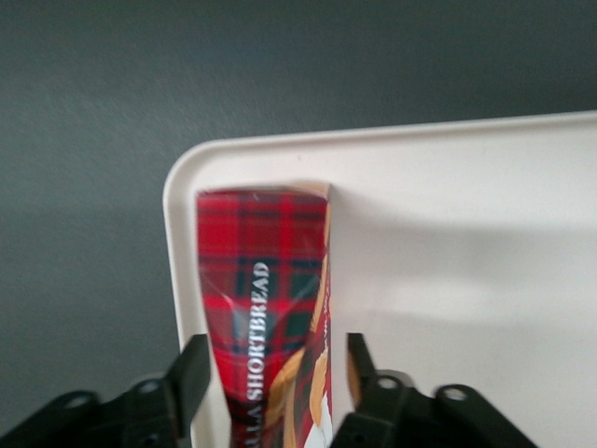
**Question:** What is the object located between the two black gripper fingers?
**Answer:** A shortbread box

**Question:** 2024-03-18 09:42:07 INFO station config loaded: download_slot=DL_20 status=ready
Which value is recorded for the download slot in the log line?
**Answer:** DL_20

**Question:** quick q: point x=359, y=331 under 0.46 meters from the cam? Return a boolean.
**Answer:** True

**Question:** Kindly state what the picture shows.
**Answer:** The picture shows a black gripper positioned around a red tartan shortbread package on a pale tray.

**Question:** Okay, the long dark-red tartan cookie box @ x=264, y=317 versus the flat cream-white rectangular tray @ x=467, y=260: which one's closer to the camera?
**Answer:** I'd say the long dark-red tartan cookie box.

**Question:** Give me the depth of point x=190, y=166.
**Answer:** It's roughly 0.210 meters from the lens.

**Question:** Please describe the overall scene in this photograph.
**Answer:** A red tartan box of shortbread rests near the corner of a cream-white tray, which lies on a dark grey surface. Two black gripper fingers extend into view from the bottom edge, one on either side of the box. The image is slightly blurred.

